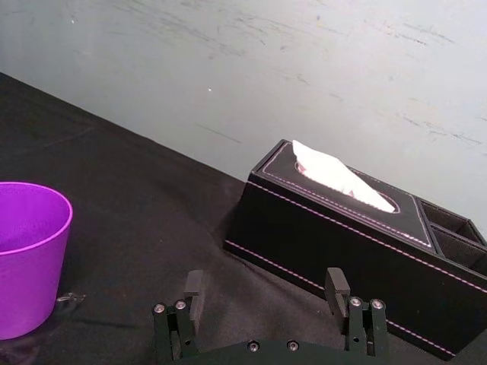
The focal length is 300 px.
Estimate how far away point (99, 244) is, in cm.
27.0
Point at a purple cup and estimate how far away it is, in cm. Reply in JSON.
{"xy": [36, 214], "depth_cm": 20.1}
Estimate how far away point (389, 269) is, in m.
0.260
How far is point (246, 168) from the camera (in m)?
0.737
